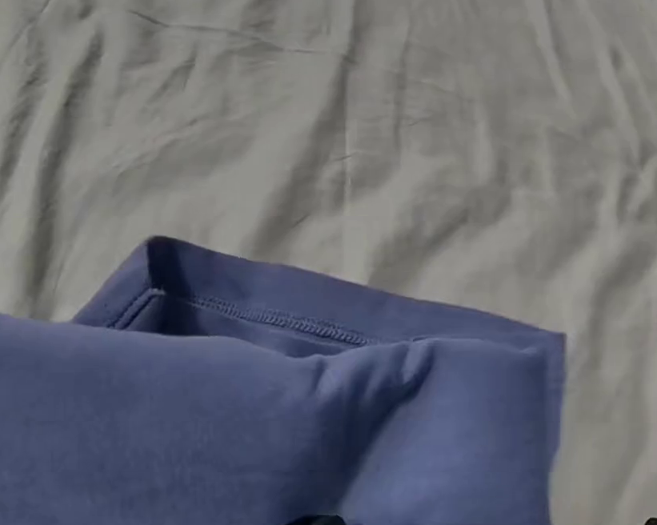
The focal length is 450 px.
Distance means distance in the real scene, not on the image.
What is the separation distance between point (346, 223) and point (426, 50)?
0.170 m

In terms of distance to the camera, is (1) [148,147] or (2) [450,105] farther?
(2) [450,105]

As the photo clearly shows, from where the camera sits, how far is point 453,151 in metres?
0.263

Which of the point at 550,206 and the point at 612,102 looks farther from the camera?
the point at 612,102

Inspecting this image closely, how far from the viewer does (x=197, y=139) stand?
0.709 ft

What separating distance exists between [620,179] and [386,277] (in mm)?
244

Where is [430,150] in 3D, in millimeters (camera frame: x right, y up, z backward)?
(56, 65, -257)

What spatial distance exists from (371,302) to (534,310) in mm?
100

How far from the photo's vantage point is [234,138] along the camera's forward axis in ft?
0.729

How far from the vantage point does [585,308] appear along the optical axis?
0.780ft

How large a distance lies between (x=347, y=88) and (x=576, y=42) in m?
0.323

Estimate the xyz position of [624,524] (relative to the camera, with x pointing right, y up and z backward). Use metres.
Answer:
(0.145, -0.138, -0.173)

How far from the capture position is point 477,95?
29.9cm

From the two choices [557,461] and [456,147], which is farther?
[456,147]

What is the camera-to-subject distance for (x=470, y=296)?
21.7 cm

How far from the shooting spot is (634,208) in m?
0.303

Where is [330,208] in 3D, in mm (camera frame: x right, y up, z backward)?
(1, 25, -219)

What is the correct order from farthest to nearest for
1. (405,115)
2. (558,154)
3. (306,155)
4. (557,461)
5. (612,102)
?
(612,102) → (558,154) → (405,115) → (306,155) → (557,461)

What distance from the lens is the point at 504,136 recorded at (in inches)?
11.30

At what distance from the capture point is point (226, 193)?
0.678 ft

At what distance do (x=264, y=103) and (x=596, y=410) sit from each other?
244 millimetres

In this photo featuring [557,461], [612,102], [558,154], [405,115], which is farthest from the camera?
[612,102]

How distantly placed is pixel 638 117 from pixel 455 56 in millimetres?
233
